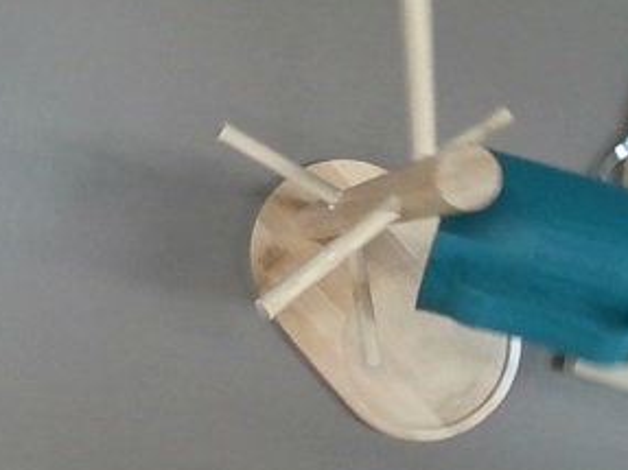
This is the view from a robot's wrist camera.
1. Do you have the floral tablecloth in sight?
no
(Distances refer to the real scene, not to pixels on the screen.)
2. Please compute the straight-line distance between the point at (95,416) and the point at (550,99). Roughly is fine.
approx. 39 cm
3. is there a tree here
yes
